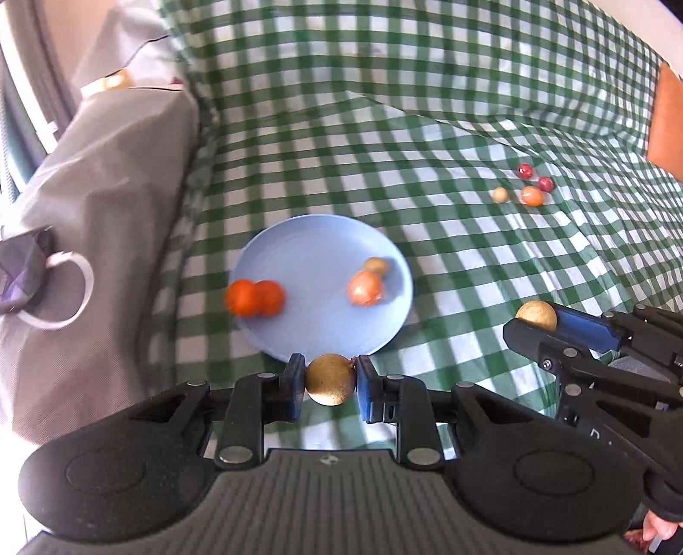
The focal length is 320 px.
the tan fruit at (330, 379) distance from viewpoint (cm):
13.2
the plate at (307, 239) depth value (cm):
39.6
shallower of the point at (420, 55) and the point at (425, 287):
point at (425, 287)
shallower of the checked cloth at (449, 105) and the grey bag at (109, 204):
grey bag
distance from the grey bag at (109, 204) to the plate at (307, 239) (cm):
23.9
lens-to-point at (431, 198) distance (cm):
47.4
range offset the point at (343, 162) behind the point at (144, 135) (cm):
18.6
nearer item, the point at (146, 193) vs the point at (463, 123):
point at (146, 193)
